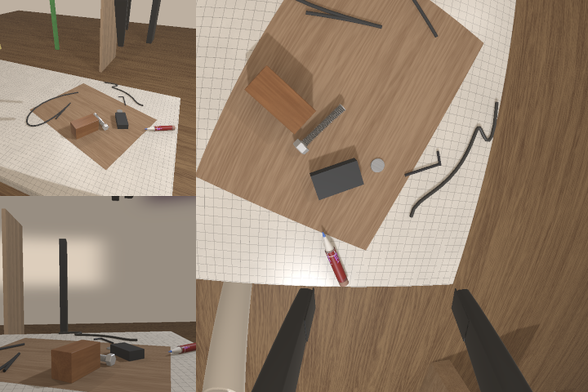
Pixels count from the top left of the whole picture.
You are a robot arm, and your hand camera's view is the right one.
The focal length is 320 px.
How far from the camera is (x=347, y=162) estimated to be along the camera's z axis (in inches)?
16.37

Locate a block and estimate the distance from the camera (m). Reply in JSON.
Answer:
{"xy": [336, 178], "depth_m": 0.410}

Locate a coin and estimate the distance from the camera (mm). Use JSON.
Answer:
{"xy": [377, 165], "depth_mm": 440}

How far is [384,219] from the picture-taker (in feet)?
1.555

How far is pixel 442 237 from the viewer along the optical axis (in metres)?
0.521

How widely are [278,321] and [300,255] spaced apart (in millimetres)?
926

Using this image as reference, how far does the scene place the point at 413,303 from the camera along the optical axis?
138.4cm

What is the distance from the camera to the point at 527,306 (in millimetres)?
1704

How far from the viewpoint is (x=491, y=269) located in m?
1.479

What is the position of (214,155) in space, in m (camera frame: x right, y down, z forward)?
(-0.230, -0.053, 0.363)

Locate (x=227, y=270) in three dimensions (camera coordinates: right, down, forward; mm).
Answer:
(-244, 112, 417)

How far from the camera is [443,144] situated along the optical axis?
1.528 ft

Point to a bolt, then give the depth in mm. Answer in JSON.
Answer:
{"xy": [318, 130], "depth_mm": 387}

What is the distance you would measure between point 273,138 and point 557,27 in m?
1.411

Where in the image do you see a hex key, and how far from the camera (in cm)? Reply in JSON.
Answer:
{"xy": [426, 167], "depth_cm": 46.4}

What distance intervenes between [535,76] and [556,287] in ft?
4.215

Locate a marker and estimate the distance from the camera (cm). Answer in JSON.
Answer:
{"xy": [335, 262], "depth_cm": 45.2}

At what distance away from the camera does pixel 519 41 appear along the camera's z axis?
1140 millimetres

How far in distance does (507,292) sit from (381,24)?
1.561m
